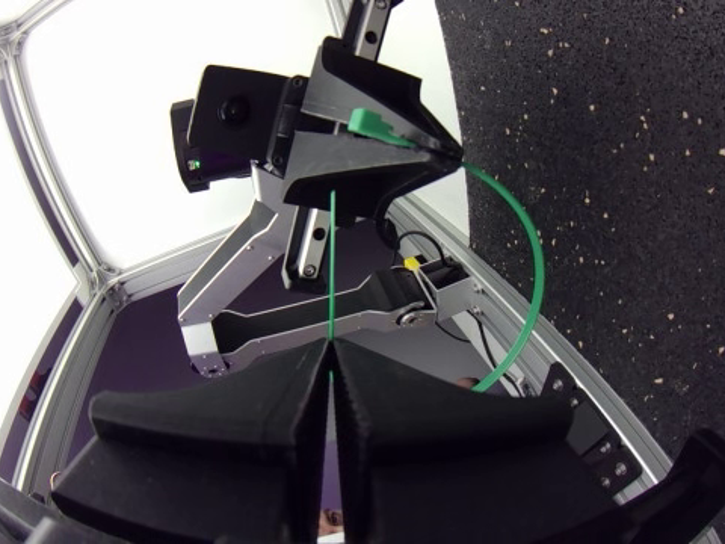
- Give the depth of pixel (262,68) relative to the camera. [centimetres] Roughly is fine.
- It's about 60 cm away.
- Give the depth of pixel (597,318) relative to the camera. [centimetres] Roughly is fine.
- It's about 26 cm away.
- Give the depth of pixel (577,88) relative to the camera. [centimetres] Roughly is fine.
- It's about 19 cm away.
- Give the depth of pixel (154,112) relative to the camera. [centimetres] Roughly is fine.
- It's about 57 cm away.
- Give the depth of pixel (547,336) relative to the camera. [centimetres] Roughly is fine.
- It's about 33 cm away.
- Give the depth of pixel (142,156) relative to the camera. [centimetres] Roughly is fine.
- It's about 61 cm away.
